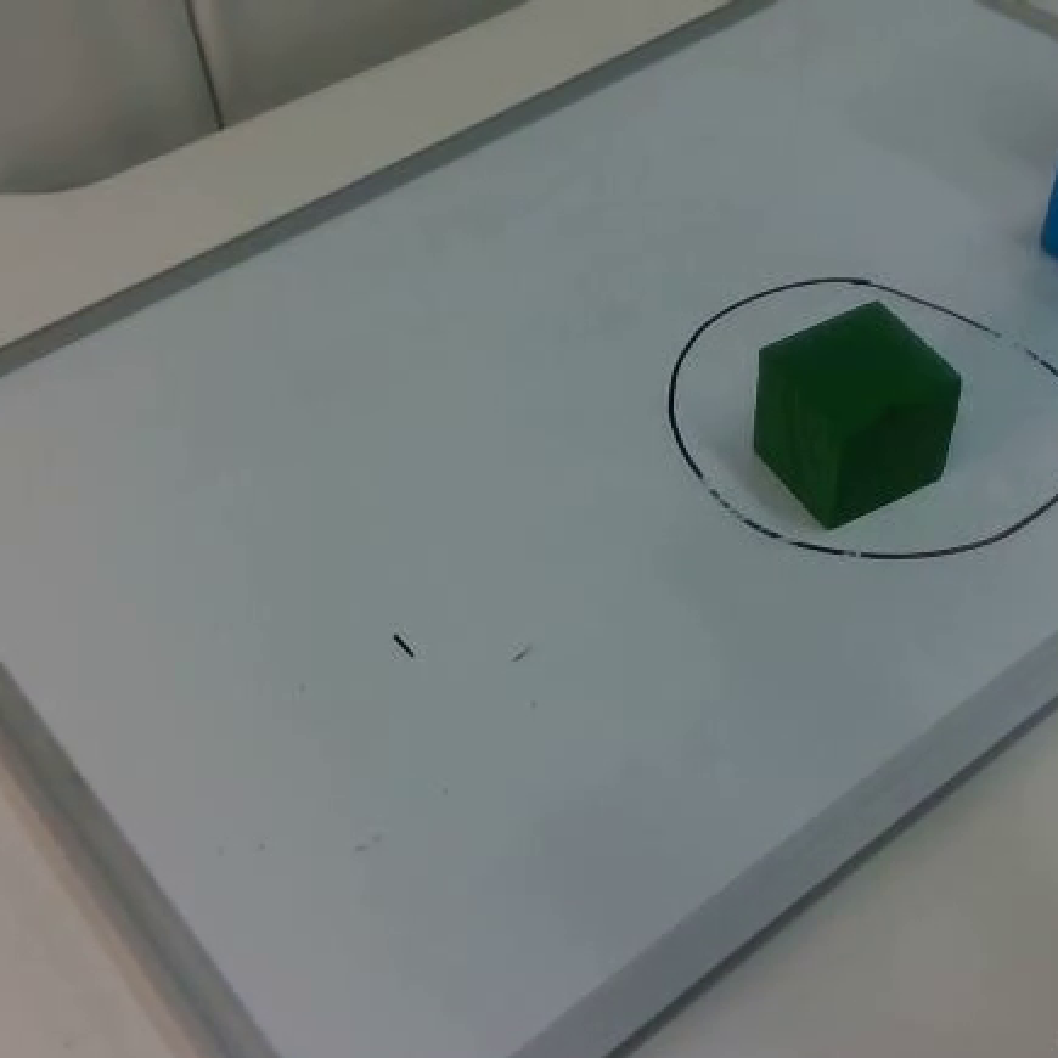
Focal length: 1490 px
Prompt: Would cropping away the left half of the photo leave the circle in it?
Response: Yes.

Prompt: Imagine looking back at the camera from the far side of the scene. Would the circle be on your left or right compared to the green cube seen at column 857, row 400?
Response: Left.

